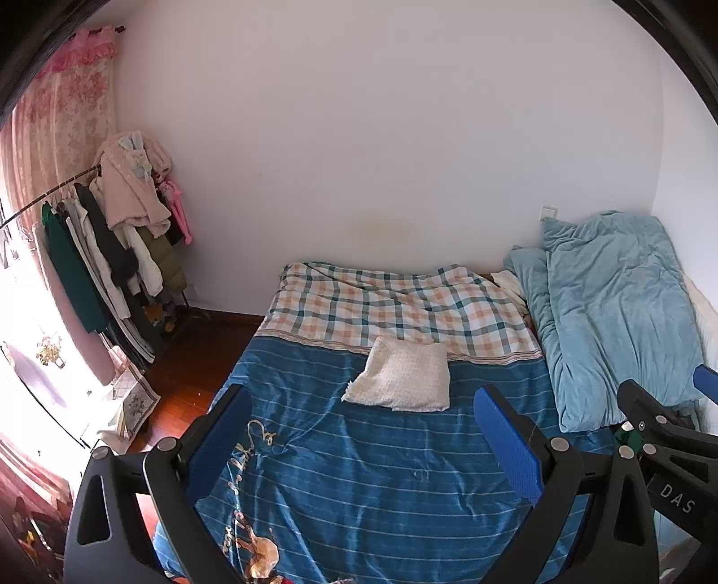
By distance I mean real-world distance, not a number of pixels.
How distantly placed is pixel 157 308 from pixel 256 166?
4.084ft

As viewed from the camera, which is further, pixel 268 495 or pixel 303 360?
pixel 303 360

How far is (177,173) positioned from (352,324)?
51.58 inches

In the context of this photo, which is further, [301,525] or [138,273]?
[138,273]

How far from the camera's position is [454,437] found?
68.6 cm

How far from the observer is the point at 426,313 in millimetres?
1076

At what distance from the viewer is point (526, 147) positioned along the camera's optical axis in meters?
0.838

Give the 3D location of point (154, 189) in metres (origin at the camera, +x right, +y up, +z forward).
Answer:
(-1.094, 0.607, 1.046)

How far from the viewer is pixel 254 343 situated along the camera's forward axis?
975mm

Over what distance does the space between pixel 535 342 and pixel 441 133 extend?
0.880 meters

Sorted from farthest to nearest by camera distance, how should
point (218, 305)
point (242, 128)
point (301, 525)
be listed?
point (218, 305), point (242, 128), point (301, 525)

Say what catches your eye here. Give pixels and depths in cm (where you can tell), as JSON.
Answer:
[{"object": "folded cloth", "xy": [400, 381], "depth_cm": 78.0}, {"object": "clothes rack", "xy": [103, 251]}, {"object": "bed", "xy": [381, 472], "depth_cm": 62.0}]

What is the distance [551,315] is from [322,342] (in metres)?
0.897

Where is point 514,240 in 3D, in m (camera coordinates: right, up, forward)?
(0.703, 0.297, 1.103)

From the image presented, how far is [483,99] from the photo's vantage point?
2.501ft

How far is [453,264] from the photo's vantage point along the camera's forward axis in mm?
1229

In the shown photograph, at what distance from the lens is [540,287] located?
0.958m

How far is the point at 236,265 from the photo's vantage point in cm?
147.9
